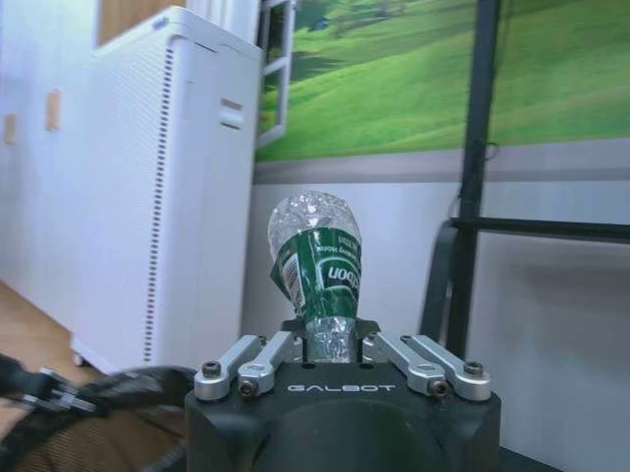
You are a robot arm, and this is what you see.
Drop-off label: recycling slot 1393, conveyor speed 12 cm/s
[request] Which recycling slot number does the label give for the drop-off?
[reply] Slot 1393
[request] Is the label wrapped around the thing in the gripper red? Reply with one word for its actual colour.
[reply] Green
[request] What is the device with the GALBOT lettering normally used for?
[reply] Gripping and holding objects
[request] Find which of point (533, 141) and the spot at (85, 391) lies farther from the camera.
[reply] point (533, 141)
[request] farther from camera: point (29, 48) than point (111, 324)? Reply YES or NO.
[reply] YES
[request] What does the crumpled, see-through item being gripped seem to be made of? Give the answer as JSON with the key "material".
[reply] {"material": "plastic"}
